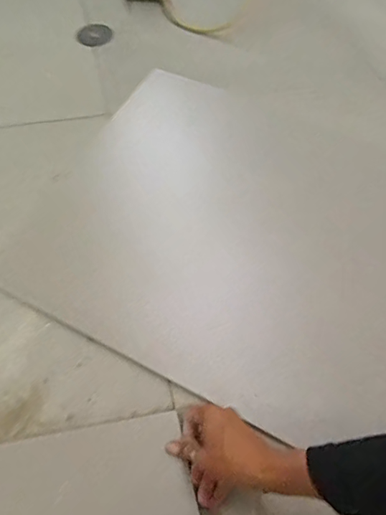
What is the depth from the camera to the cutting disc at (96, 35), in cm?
97.9
